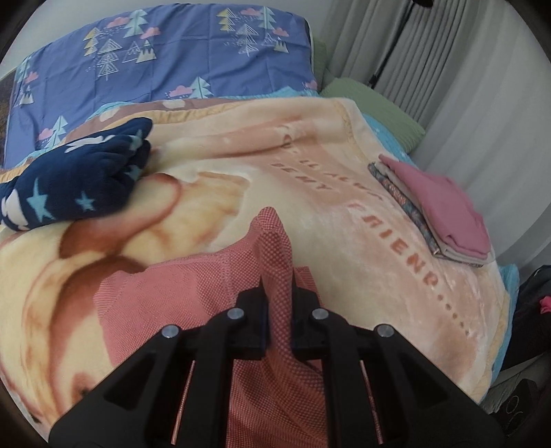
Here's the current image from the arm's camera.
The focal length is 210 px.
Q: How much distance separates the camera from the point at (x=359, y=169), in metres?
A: Close to 0.493 metres.
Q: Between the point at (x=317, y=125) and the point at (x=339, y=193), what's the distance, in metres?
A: Best guess: 0.277 metres.
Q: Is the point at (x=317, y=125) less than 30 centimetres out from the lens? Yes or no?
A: no
